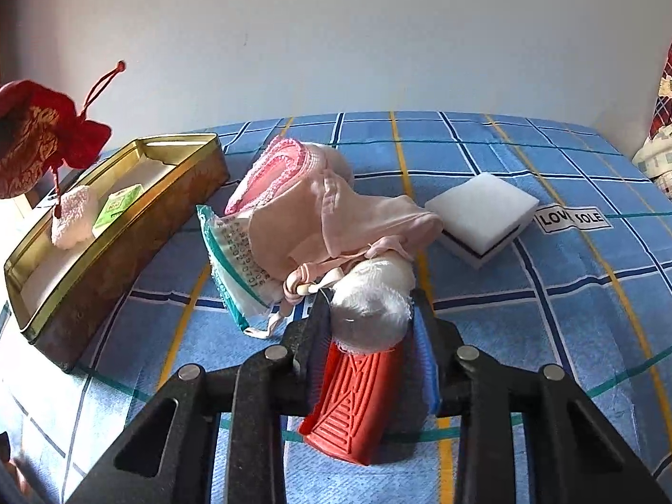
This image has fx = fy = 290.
**First claim: the white sponge is closer to the camera than the white fluffy cuff. Second claim: the white fluffy cuff is closer to the camera than the white sponge. Which should be rejected, the second claim or the first claim?**
the first claim

**Could the gripper sweep through the whole right half of the photo and hit the white sponge?**
yes

**Looking through the camera, which side of the plastic packet @ (232, 260) does the white fluffy cuff not sit on, left or right?**
left

**Towing the white sponge and the plastic packet @ (232, 260) away from the lens together, is the white sponge the trailing one?**
no

**To approach the white fluffy cuff from the side facing the plastic packet @ (232, 260), do I come in from the right or left, in the camera view?**
left

**Which vertical line of a 3x3 composition grid lies farther from the white sponge: right or left?**
left

